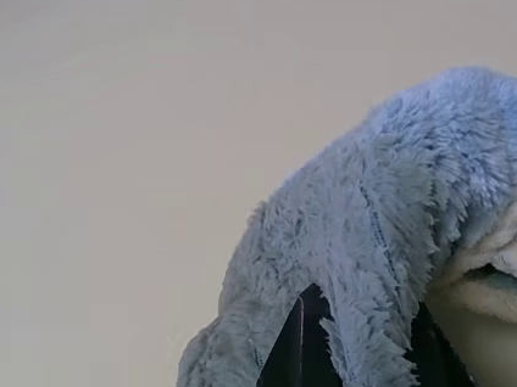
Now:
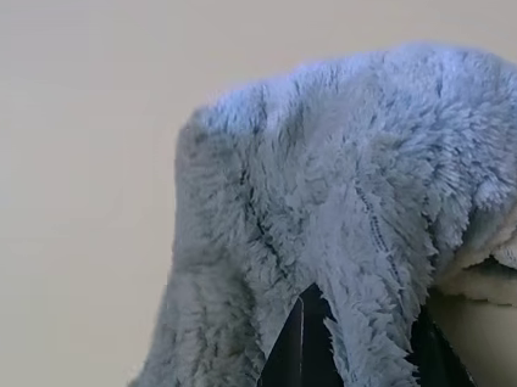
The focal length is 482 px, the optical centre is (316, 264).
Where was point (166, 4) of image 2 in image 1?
[55, 354]
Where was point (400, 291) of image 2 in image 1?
moved
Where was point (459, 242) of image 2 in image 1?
moved
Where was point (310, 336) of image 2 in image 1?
on the gripper
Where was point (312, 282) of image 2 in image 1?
moved
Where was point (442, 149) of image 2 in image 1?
moved
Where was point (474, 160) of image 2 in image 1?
moved
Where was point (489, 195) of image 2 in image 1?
moved
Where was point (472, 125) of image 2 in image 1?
moved
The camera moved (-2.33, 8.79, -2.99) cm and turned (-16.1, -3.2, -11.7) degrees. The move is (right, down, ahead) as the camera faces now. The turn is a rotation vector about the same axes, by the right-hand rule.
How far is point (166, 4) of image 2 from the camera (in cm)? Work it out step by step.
In image 1: (55, 354)
Lens distortion: small
With the camera's turn undone = (55, 354) rotated by (16.1, 3.2, 11.7) degrees = (89, 167)
Parallax in y = 167 - 4 = 163 px
Pixels from centre = 167 - 264 = -97 px
Depth = (focal length * move down - pixels from centre * move ahead) / parallax = (482 * 8.79 - (-97) * (-2.99)) / 163 = (4236.78 - 290.03) / 163 = 3946.75 / 163 = 24.2 cm
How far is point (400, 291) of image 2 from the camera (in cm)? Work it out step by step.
In image 1: it moved, so can't triangulate
Depth ~ 9.6 cm
